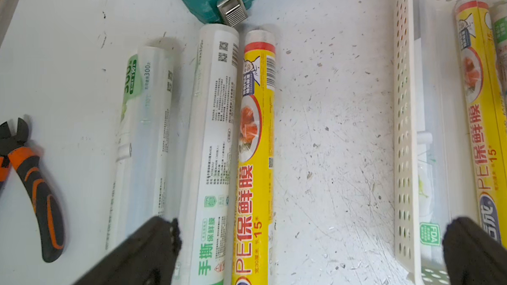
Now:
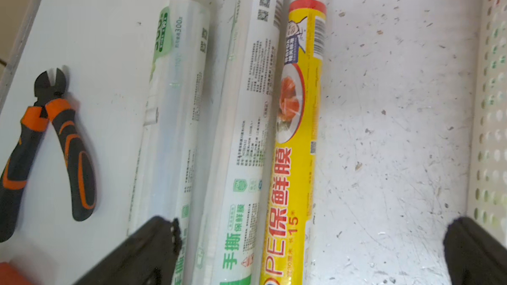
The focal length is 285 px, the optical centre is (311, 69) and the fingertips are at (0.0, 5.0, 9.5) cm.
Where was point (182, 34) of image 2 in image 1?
[151, 77]
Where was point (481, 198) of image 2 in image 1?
[401, 185]
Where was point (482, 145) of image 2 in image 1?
[399, 145]
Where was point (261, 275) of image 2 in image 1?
[232, 277]
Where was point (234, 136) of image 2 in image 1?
[203, 160]
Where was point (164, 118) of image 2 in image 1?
[137, 151]
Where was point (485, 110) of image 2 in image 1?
[400, 119]
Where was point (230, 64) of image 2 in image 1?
[196, 99]
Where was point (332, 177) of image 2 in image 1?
[288, 187]
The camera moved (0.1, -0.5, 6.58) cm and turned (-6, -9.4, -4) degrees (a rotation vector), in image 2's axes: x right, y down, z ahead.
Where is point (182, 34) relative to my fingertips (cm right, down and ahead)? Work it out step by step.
Match in image 1: (151, 77)
Lens distortion: small
Without the rotation = (151, 77) rotated by (6, 9.4, 4) degrees = (208, 39)
Parallax in x = 208 - 182 = 26 px
Pixels from centre = 208 - 311 = -103 px
Depth = (focal length · move right - pixels from centre · move ahead) / parallax = (285 · 0.1 - (-103) · 6.58) / 26 = (28.5 - (-677.74)) / 26 = 706.24 / 26 = 27.2 cm
Right of the camera ≈ -12.3 cm
Down from the camera ≈ -3.1 cm
Offset = (right, down, depth) - fingertips = (-12.3, -3.1, 27.2) - (0.0, 5.0, 9.5) = (-12.3, -8.1, 17.7) cm
Would the fingertips close on that exact spot? no
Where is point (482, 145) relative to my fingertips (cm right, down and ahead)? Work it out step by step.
Match in image 1: (399, 145)
Lens distortion: small
Without the rotation = (399, 145) rotated by (6, 9.4, 4) degrees = (446, 125)
Parallax in x = 446 - 482 = -36 px
Pixels from centre = 446 - 311 = 135 px
Depth = (focal length · move right - pixels from centre · move ahead) / parallax = (285 · 0.1 - 135 · 6.58) / (-36) = (28.5 - 888.3) / (-36) = -859.8 / (-36) = 23.9 cm
Right of the camera ≈ 14.4 cm
Down from the camera ≈ 6.0 cm
Offset = (right, down, depth) - fingertips = (14.4, 6.0, 23.9) - (0.0, 5.0, 9.5) = (14.4, 1.0, 14.4) cm
Would the fingertips close on that exact spot? no
